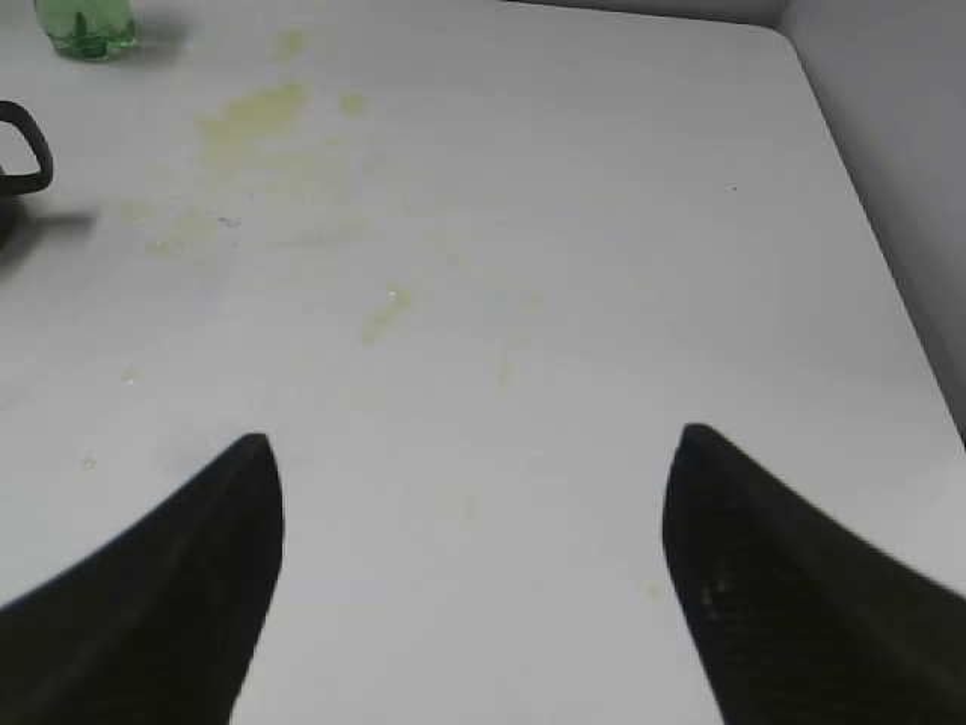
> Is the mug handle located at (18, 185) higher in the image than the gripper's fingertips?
Yes
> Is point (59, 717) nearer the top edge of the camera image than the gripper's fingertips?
No
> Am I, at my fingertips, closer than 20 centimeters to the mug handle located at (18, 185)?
No
